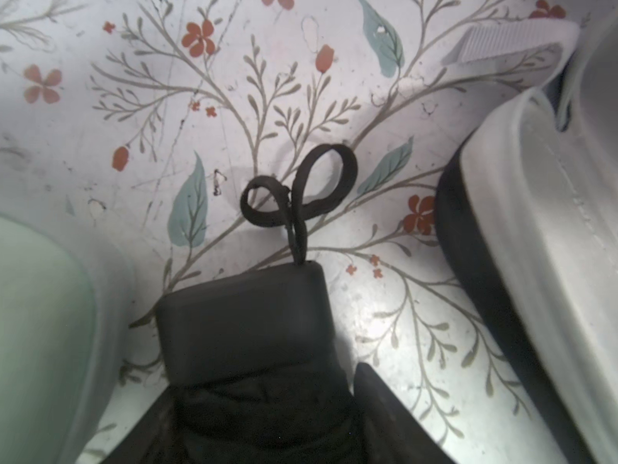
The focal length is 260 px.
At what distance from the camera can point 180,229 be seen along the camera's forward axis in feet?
0.30

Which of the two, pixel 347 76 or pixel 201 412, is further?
pixel 347 76

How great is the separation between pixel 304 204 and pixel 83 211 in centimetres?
8.0

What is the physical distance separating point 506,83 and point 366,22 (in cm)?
5.9

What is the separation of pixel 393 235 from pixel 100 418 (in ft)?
0.40

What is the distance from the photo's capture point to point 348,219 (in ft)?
0.33

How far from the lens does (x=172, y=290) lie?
91 millimetres

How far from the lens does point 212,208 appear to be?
9.2 cm

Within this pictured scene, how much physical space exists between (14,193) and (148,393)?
0.270 ft

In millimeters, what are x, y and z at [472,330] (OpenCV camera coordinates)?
(62, 35, 107)

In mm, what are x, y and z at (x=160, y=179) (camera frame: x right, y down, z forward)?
(-54, -18, 89)

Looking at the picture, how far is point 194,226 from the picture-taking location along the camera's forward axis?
0.300ft

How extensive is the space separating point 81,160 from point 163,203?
0.03 meters

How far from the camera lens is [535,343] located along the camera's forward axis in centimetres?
8.2

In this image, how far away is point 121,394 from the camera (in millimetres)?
88

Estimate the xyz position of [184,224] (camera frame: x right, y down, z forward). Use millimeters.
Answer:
(-46, -3, 91)

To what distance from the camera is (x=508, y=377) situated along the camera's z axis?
108mm

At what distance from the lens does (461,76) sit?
107 mm

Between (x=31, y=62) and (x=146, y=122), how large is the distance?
1.76 inches

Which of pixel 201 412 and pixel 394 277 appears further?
pixel 394 277
